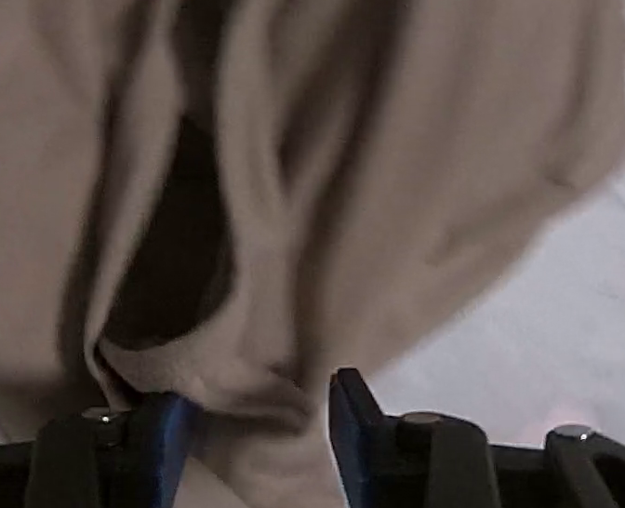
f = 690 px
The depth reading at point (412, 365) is twenty-four centimetres.
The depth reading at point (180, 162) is sixteen centimetres.
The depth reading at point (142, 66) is fifteen centimetres.
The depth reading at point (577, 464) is eight centimetres.
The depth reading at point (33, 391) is sixteen centimetres.
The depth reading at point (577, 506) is seven centimetres.
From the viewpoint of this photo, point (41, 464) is eight centimetres away.
